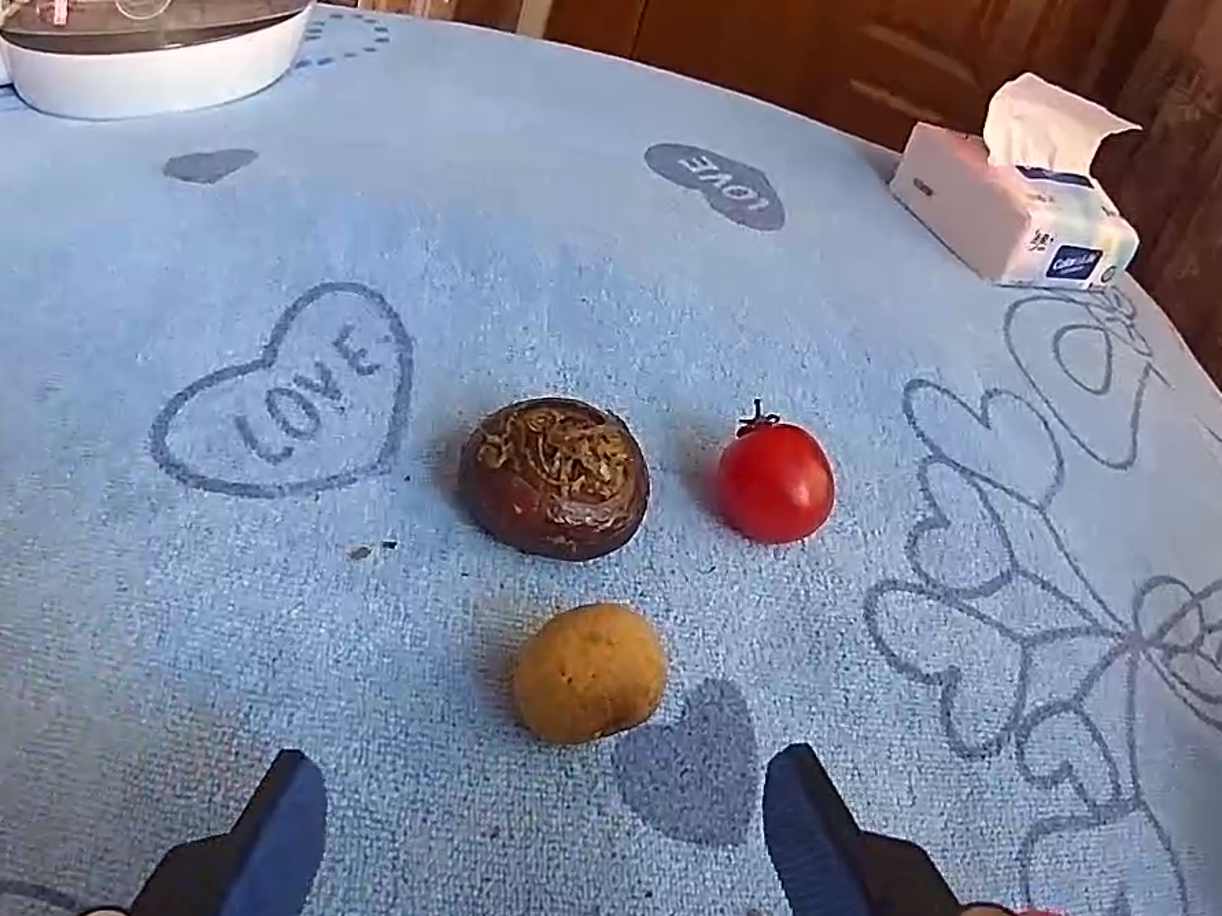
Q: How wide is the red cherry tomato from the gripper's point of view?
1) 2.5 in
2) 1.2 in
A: 2)
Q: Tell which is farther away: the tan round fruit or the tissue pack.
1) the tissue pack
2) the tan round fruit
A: 1)
